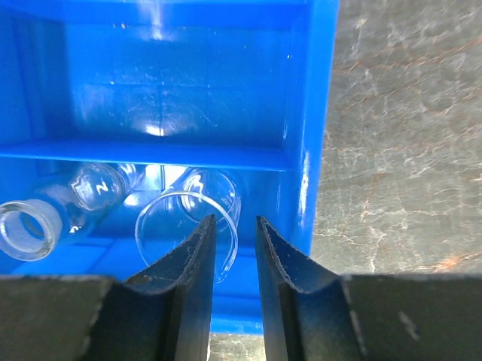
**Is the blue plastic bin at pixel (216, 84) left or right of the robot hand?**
Left, no doubt.

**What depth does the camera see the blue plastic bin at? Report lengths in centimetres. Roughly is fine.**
It's about 20 centimetres away.

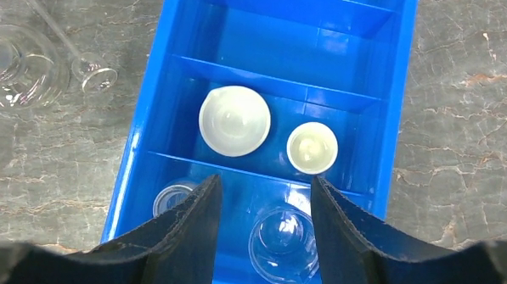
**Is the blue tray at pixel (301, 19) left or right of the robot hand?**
Right, no doubt.

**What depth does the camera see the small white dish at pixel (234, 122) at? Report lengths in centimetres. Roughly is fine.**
It's about 31 centimetres away.

